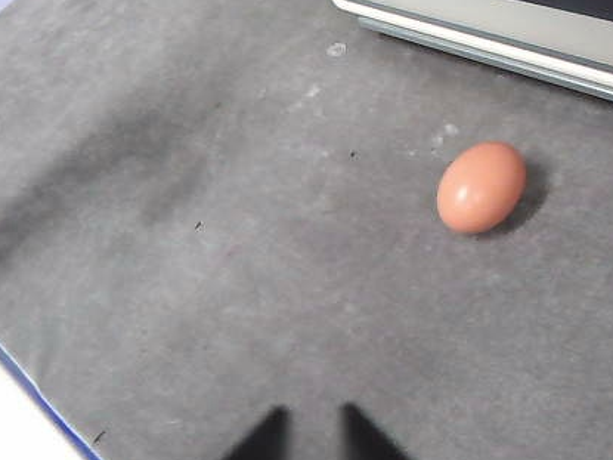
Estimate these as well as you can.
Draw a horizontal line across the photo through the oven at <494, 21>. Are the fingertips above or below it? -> below
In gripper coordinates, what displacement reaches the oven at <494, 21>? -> right 11.0 cm, up 6.3 cm, forward 33.1 cm
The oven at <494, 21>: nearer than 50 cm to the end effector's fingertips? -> yes
